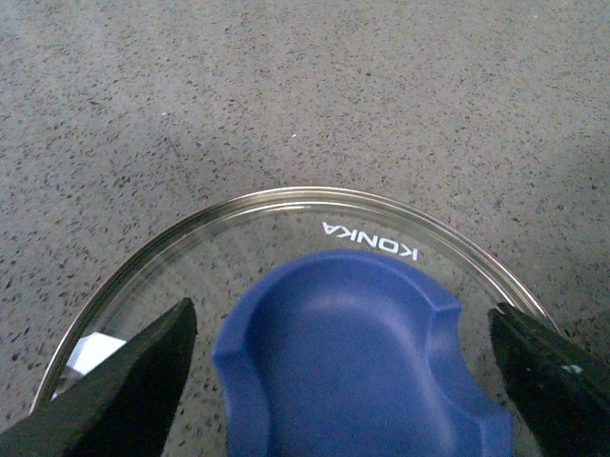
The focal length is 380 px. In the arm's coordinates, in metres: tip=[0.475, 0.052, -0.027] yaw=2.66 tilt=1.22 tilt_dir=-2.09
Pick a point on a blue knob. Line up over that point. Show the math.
Blue knob: pixel (353, 362)
Going straight down, the gripper lands at: (337, 314)
Error right in the picture: about 0.000 m
Error up in the picture: about -0.017 m
Picture right, in the arm's axes = (cos(yaw), sin(yaw)) = (cos(2.66), sin(2.66)) = (-0.886, 0.463)
Picture up, in the arm's axes = (-sin(yaw), cos(yaw)) = (-0.463, -0.886)
Move = error right * picture right + error up * picture up = 0.000 * (-0.886, 0.463) + (-0.017) * (-0.463, -0.886) = (0.008, 0.015) m
New position = tip + move = (0.475, 0.052) + (0.008, 0.015) = (0.483, 0.067) m
Distance to move = sqrt(0.008^2 + 0.015^2) = 0.017 m
Lined up already (within 0.02 m)? 0.017 < 0.02, so yes
